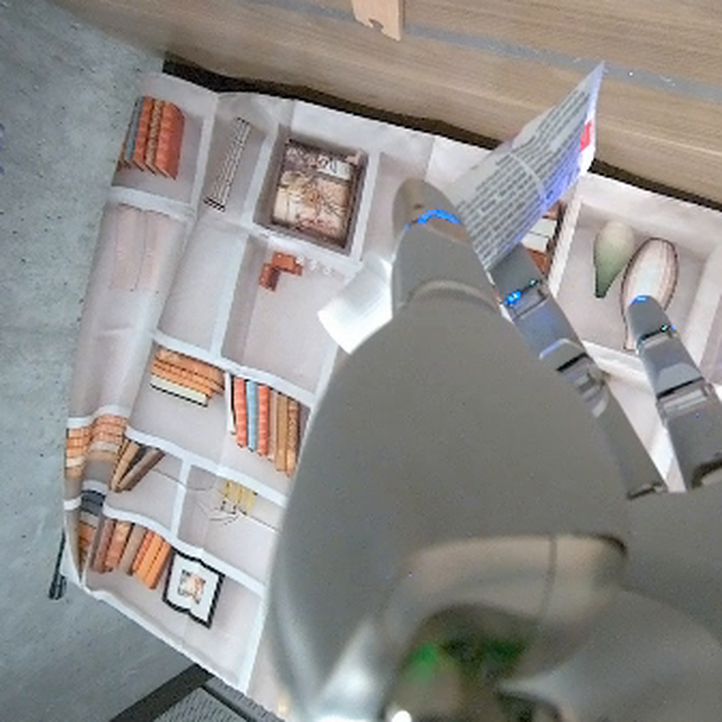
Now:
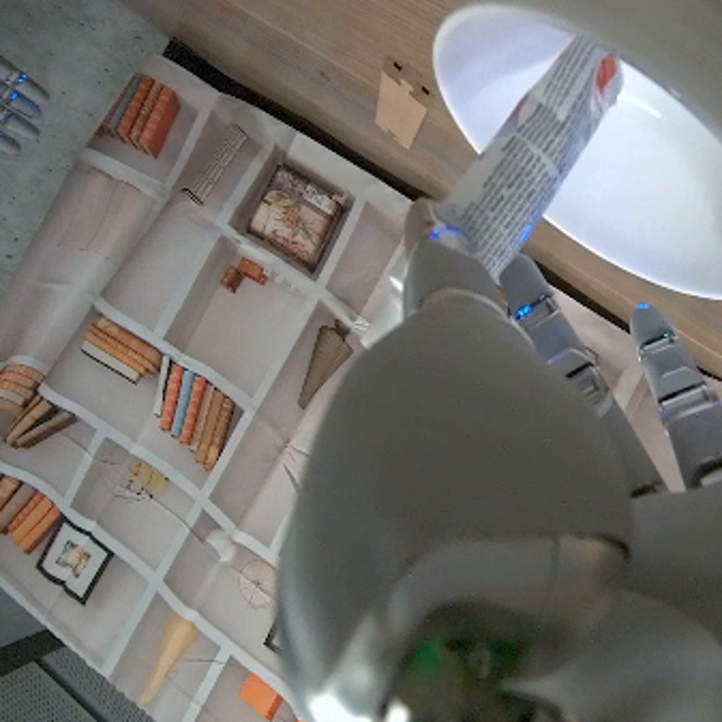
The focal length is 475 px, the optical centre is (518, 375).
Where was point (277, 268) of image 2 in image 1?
[309, 254]
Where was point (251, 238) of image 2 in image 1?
[278, 229]
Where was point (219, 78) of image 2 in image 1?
[216, 79]
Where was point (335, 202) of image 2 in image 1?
[350, 164]
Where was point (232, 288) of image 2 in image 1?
[271, 286]
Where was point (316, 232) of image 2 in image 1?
[338, 203]
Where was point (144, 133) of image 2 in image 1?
[158, 156]
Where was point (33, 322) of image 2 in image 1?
[107, 371]
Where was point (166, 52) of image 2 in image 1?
[162, 70]
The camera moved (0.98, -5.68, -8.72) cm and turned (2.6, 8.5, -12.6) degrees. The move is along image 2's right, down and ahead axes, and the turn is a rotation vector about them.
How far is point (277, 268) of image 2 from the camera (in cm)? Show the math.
In image 1: (309, 254)
Lens distortion: small, but non-square pixels can throw off triangulation
Depth by eye ≈ 76.2 cm
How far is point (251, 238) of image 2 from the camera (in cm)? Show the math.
In image 1: (278, 229)
Lens distortion: small, but non-square pixels can throw off triangulation
Depth by eye ≈ 75.8 cm
